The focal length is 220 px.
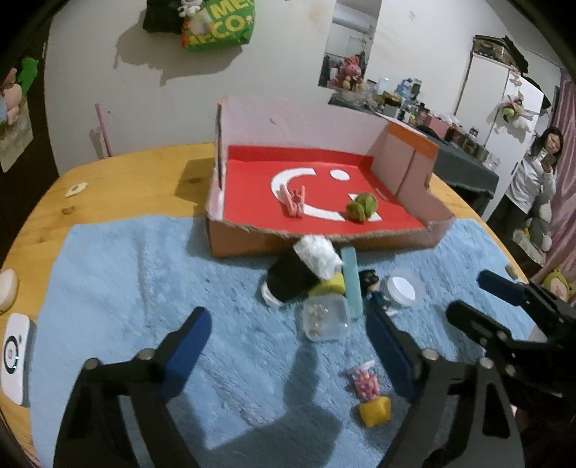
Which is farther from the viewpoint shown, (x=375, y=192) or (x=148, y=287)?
(x=375, y=192)

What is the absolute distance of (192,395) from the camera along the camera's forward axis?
0.110m

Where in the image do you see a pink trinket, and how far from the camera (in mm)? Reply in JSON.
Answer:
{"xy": [367, 383], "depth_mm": 121}

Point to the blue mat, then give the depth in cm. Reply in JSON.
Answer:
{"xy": [126, 288], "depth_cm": 15.2}

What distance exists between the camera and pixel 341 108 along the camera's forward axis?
0.297 metres

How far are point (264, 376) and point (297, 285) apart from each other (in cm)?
6.8

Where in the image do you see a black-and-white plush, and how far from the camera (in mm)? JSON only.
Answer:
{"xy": [302, 273], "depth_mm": 151}

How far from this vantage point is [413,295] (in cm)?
19.3

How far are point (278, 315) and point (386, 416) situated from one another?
0.364 ft

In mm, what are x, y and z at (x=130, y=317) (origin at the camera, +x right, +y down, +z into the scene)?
(-125, 54, 136)

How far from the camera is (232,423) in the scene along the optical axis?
4.04 inches

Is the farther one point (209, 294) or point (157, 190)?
point (157, 190)

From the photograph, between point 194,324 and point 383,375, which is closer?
point 194,324

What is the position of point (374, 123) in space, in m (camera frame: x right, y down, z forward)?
(0.149, -0.217, 0.314)

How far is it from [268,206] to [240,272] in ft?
0.316

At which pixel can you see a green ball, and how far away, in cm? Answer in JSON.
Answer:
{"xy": [358, 207], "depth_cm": 24.2}

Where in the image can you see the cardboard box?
[384, 241]

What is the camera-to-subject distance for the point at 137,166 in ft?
1.015

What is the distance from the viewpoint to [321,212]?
0.258m

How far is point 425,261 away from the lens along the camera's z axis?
0.230 meters

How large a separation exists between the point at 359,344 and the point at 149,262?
0.192 metres

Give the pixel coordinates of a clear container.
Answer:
(325,318)

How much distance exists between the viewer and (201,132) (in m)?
1.055
